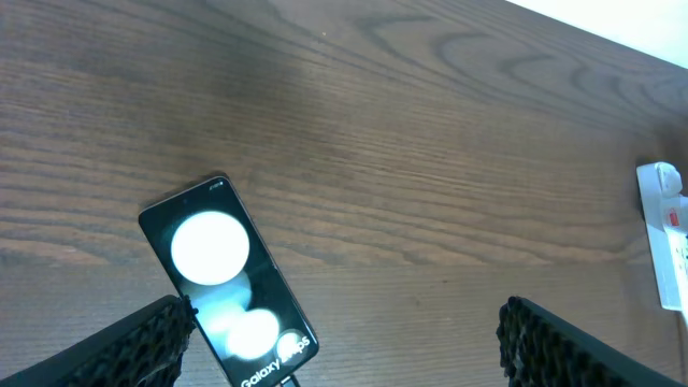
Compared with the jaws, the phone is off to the left.
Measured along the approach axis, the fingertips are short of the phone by 5.9 in.
